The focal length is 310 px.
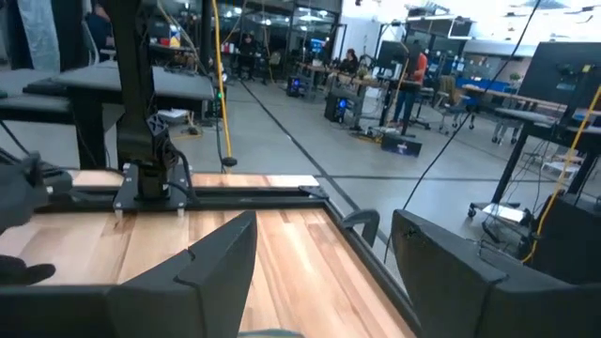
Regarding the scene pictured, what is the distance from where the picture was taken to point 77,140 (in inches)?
37.63

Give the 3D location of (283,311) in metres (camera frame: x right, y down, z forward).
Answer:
(-0.020, 0.194, 0.418)

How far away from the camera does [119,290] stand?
0.035 m

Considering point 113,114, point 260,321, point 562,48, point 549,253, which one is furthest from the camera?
point 562,48

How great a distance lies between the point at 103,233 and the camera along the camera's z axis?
1.658ft

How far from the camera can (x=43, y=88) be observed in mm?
959

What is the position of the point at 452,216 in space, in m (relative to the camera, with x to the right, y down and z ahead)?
(1.388, 0.412, 2.715)

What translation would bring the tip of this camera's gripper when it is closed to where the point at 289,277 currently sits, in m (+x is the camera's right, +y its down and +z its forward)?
(-0.023, 0.151, 0.371)

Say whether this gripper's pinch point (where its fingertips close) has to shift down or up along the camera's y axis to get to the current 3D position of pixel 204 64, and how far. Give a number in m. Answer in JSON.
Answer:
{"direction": "up", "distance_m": 0.495}

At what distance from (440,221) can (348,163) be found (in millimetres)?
1270

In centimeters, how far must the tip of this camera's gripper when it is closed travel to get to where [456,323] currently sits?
5.0

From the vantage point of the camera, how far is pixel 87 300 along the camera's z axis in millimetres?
34

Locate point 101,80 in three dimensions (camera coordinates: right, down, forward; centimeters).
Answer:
(-61.6, -28.4, 94.6)

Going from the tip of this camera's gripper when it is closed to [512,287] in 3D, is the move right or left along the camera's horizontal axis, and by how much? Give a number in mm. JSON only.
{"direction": "right", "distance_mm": 30}

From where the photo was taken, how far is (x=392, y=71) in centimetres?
437.0

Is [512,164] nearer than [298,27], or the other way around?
[512,164]

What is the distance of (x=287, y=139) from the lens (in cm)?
402.3

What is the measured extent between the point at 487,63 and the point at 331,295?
6.416m

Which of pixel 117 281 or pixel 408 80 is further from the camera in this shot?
pixel 408 80

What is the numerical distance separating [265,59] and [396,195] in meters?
4.594

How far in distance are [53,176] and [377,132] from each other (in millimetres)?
4556

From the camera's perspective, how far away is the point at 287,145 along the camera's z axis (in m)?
3.814

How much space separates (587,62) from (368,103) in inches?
137.71

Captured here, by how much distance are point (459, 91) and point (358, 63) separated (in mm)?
2238

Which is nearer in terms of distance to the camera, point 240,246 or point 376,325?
point 240,246

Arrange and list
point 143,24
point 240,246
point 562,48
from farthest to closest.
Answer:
point 562,48
point 143,24
point 240,246

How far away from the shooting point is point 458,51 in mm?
5543
